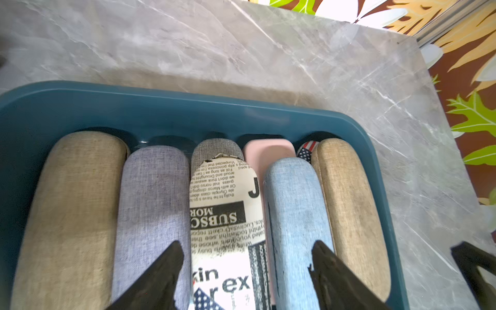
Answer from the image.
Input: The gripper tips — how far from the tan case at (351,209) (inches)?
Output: 5.3 inches.
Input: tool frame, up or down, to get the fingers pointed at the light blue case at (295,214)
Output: Down.
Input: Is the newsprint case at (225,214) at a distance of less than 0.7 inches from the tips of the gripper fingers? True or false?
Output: False.
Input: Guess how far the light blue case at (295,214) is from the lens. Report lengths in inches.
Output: 6.4 inches.
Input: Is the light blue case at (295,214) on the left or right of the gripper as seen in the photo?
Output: Right.
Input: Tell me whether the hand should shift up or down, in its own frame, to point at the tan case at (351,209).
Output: Down.
